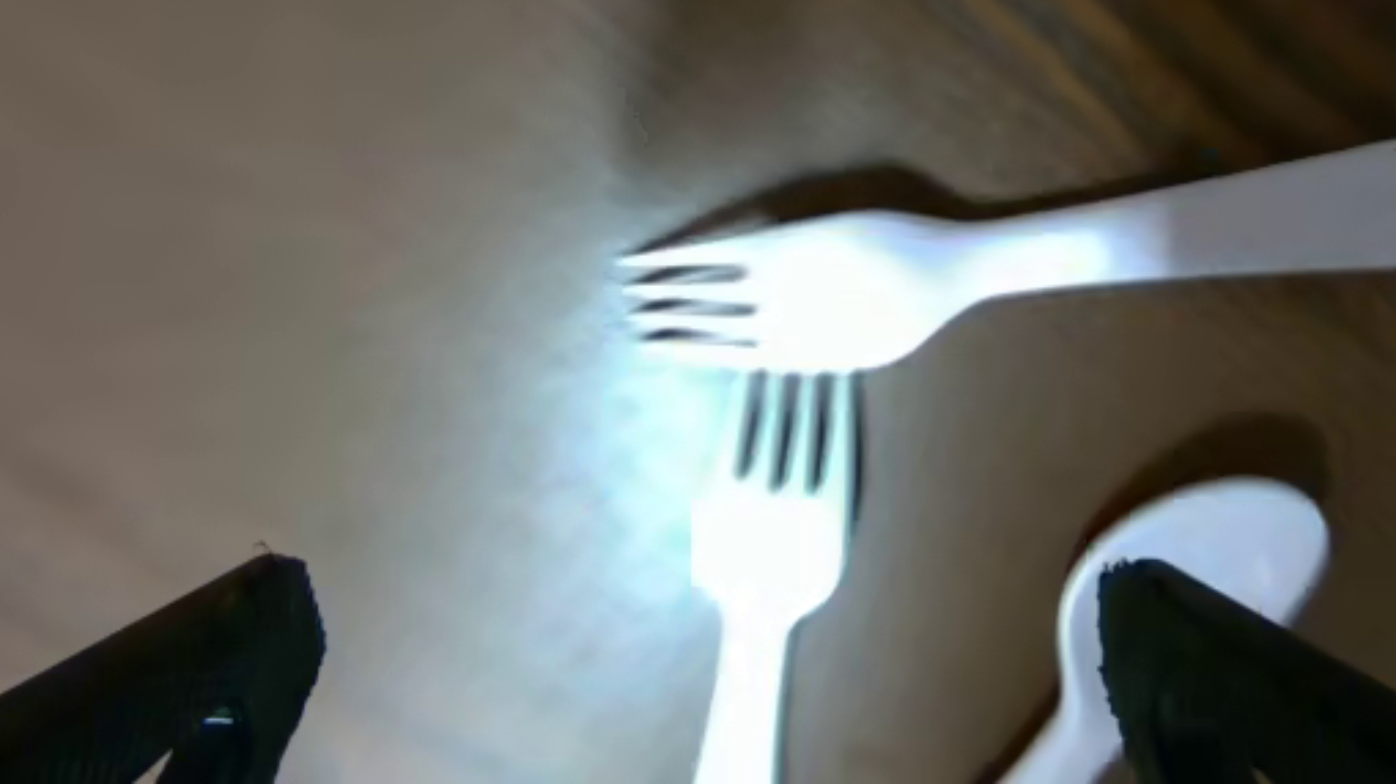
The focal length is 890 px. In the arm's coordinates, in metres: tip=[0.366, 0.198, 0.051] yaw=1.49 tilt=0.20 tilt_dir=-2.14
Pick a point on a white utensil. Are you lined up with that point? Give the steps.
White utensil: pixel (835, 291)
Where the gripper would land: (754, 366)
Error right in the picture ≈ 0.013 m
Error up in the picture ≈ 0.015 m
Picture right, in the arm's axes = (cos(yaw), sin(yaw)) = (cos(1.49), sin(1.49)) = (0.081, 0.997)
Picture up, in the arm's axes = (-sin(yaw), cos(yaw)) = (-0.997, 0.081)
Move = error right × picture right + error up × picture up = 0.013 × (0.081, 0.997) + 0.015 × (-0.997, 0.081) = (-0.014, 0.014) m
New position = tip + move = (0.366, 0.198) + (-0.014, 0.014) = (0.352, 0.212) m
Length of the move = √((-0.014)² + 0.014²) = 0.01980 m
Lined up (within 0.02 m)? 0.01980 < 0.02, so yes
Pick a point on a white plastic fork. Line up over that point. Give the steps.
White plastic fork: pixel (774, 511)
Where the gripper would land: (754, 366)
Error right in the picture ≈ 0.004 m
Error up in the picture ≈ -0.028 m
Picture right, in the arm's axes = (cos(yaw), sin(yaw)) = (cos(1.49), sin(1.49)) = (0.081, 0.997)
Picture up, in the arm's axes = (-sin(yaw), cos(yaw)) = (-0.997, 0.081)
Move = error right × picture right + error up × picture up = 0.004 × (0.081, 0.997) + (-0.028) × (-0.997, 0.081) = (0.028, 0.002) m
New position = tip + move = (0.366, 0.198) + (0.028, 0.002) = (0.394, 0.200) m
Length of the move = √(0.028² + 0.002²) = 0.028 m
Lined up already (within 0.02 m)? 0.028 ≥ 0.02, so no
